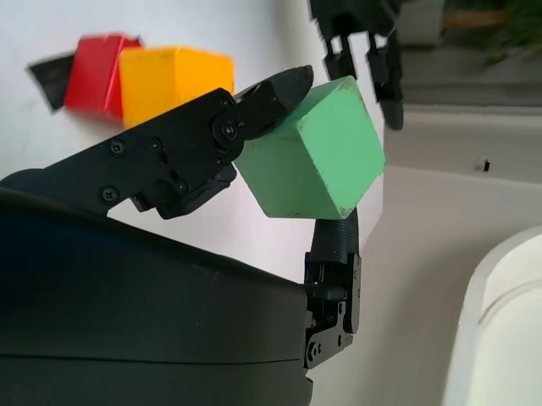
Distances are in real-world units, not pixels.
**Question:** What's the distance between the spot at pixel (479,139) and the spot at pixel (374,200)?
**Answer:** About 1.217m.

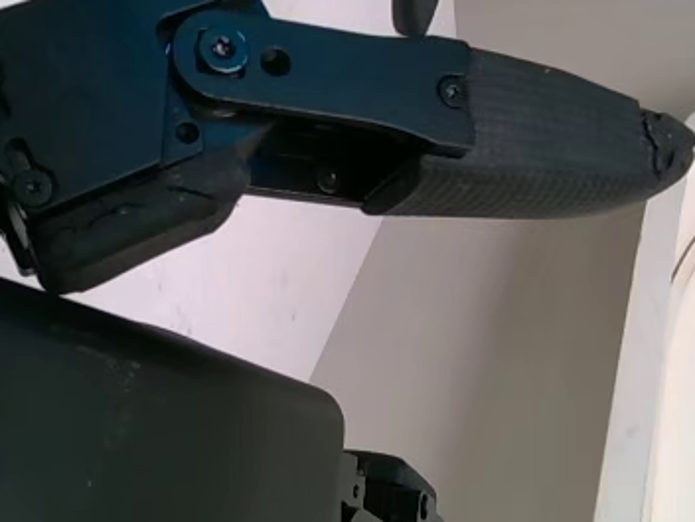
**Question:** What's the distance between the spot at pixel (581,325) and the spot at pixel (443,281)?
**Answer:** About 0.198m.

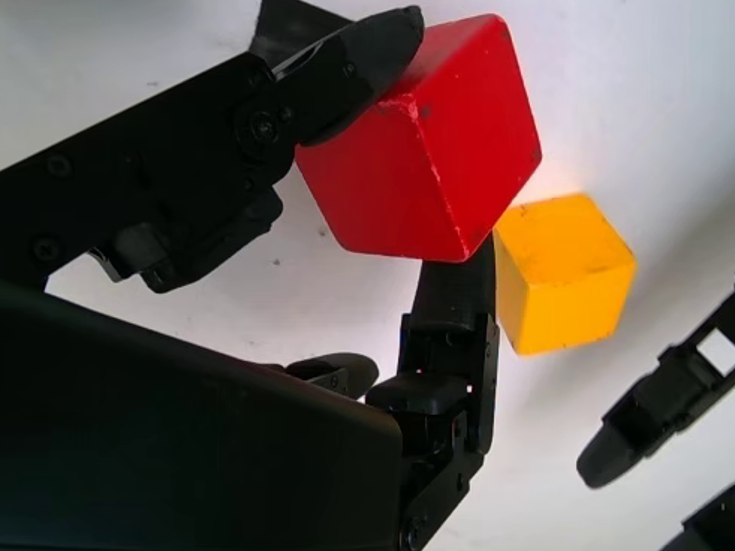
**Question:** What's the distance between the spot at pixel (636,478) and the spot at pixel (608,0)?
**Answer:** About 0.483m.

